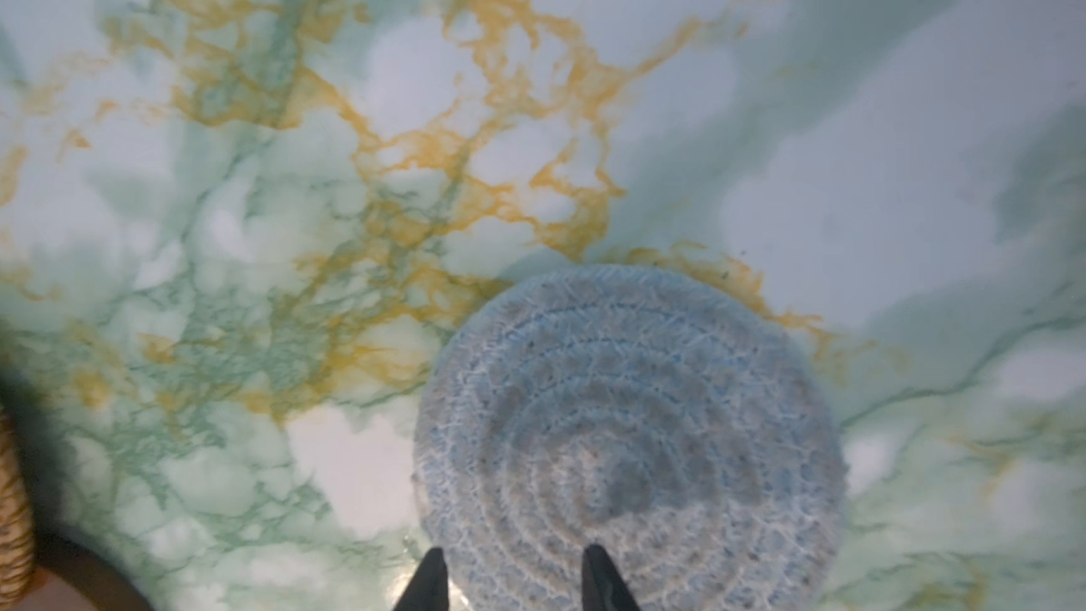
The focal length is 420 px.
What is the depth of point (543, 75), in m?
0.094
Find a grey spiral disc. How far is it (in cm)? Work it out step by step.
Position in the image: (624, 421)
Opposite edges: (415, 468), (845, 472)
Span in the image = √((845 - 415)² + (472 - 468)²) = 430 px
True span ≈ 10.4 cm
Distance = focal length × true span / span in the image = 420 × 10.4 / 430 = 10.2 cm
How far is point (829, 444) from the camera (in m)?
0.096
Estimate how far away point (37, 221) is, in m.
0.134
